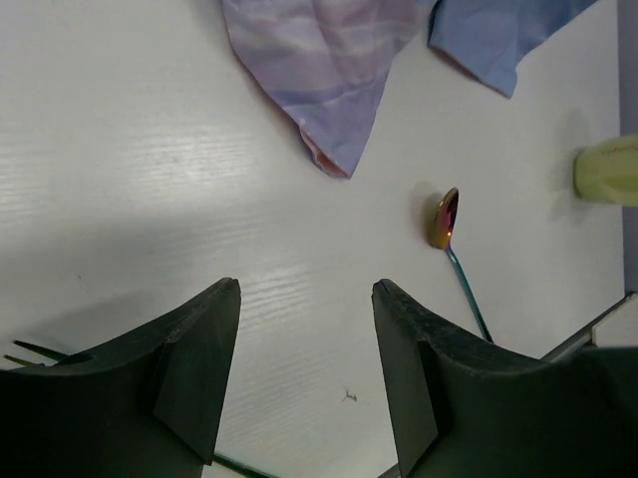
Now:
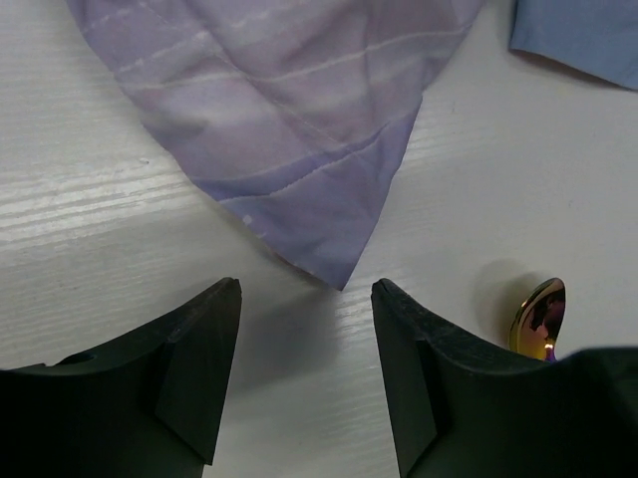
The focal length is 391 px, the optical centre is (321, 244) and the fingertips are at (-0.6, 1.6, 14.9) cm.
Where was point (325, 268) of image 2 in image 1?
[344, 160]
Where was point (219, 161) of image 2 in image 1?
[296, 77]
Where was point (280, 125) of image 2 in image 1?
[330, 61]
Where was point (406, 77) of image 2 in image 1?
[387, 47]
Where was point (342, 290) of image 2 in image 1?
[349, 180]
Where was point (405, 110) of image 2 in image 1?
[385, 67]
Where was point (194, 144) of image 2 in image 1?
[284, 63]
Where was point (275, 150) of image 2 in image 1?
[326, 76]
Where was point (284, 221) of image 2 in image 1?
[327, 124]
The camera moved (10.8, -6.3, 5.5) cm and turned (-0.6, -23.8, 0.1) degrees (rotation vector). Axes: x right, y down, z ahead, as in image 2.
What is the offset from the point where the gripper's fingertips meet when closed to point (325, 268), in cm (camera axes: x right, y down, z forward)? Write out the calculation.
Match in image 1: (344, 160)
Lens distortion: small
Without the rotation = (344, 160) rotated by (0.6, 23.8, -0.1) degrees = (522, 145)
Disparity in x = 522 - 325 = 197 px
Pixels from centre = 522 - 321 = 201 px
Depth = (focal length * move right - pixels from centre * move ahead) / disparity = (391 * 10.8 - 201 * 5.5) / 197 = (4222.8 - 1105.5) / 197 = 3117.3 / 197 = 15.8 cm
Right of the camera = (x - centre x) * depth / focal length = (325 - 321) * 15.8 / 391 = 0.2 cm
Down from the camera = (y - centre y) * depth / focal length = (268 - 244) * 15.8 / 391 = 1.0 cm
From the fingertips = (right, down, depth) - fingertips = (0.2, 1.0, 15.8) - (-0.6, 1.6, 14.9) = (0.8, -0.6, 0.9) cm
If I closed now, would that point be between the fingertips? maybe
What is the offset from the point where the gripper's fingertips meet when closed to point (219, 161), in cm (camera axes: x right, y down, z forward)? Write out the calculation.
Match in image 1: (296, 77)
Lens distortion: small
Without the rotation = (296, 77) rotated by (0.6, 23.8, -0.1) degrees = (464, 61)
Disparity in x = 464 - 219 = 245 px
Pixels from centre = 464 - 321 = 143 px
Depth = (focal length * move right - pixels from centre * move ahead) / disparity = (391 * 10.8 - 143 * 5.5) / 245 = (4222.8 - 786.5) / 245 = 3436.3 / 245 = 14.0 cm
Right of the camera = (x - centre x) * depth / focal length = (219 - 321) * 14.0 / 391 = -3.7 cm
Down from the camera = (y - centre y) * depth / focal length = (161 - 244) * 14.0 / 391 = -3.0 cm
From the fingertips = (right, down, depth) - fingertips = (-3.7, -3.0, 14.0) - (-0.6, 1.6, 14.9) = (-3.1, -4.6, -0.9) cm
If I closed now, would that point be between the fingertips? no
